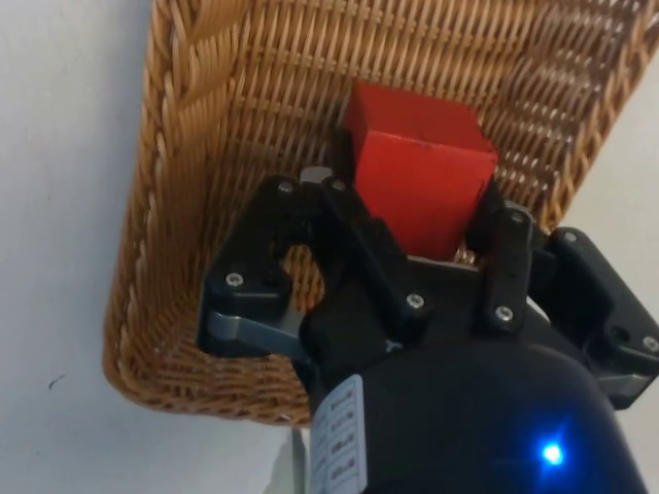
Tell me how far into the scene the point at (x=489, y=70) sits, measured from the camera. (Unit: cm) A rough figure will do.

30 cm

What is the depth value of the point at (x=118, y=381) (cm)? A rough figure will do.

31 cm

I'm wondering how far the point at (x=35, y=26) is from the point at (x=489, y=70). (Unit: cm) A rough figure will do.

20 cm

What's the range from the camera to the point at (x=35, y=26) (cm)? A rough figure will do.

27 cm

